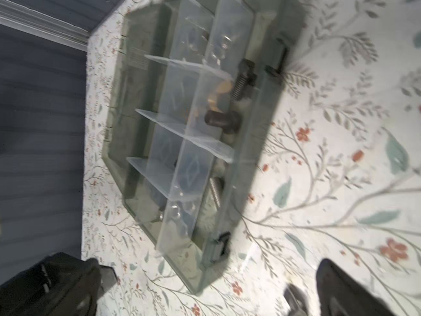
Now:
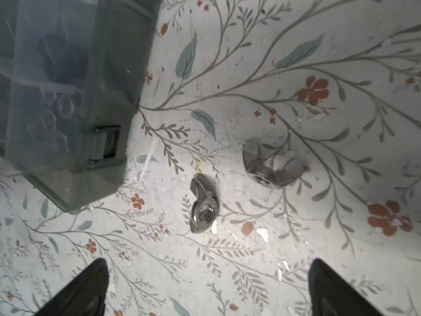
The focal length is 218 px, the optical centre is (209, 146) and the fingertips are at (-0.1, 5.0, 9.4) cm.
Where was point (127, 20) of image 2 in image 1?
[243, 170]
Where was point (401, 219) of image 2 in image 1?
out of view
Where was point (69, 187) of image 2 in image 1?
[194, 275]
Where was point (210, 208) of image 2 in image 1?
out of view
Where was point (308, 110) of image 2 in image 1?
[389, 264]
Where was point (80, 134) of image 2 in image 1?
[208, 244]
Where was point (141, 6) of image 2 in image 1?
[251, 159]
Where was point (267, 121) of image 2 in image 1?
[352, 261]
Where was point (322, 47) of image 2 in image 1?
[399, 219]
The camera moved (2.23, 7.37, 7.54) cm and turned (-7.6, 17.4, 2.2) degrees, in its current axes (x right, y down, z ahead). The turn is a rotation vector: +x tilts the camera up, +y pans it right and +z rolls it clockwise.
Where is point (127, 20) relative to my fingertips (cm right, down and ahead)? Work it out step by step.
Same point in image 1: (243, 170)
Lens distortion: small, but non-square pixels can throw off triangulation
Depth ≈ 14.6 cm
Right of the camera ≈ -5.5 cm
Down from the camera ≈ -7.9 cm
Offset = (right, down, depth) − fingertips = (-5.5, -7.9, 14.6) − (-0.1, 5.0, 9.4) = (-5.4, -12.9, 5.2) cm
If I closed now, would that point be between the fingertips? no
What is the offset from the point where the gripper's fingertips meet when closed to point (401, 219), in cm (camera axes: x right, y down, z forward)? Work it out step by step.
Same point in image 1: out of view, so can't triangulate
Depth ≈ 11.4 cm
Right of the camera ≈ 10.1 cm
Down from the camera ≈ 3.6 cm
Offset = (right, down, depth) − fingertips = (10.1, 3.6, 11.4) − (-0.1, 5.0, 9.4) = (10.2, -1.4, 2.0) cm
If I closed now, would that point be between the fingertips? no
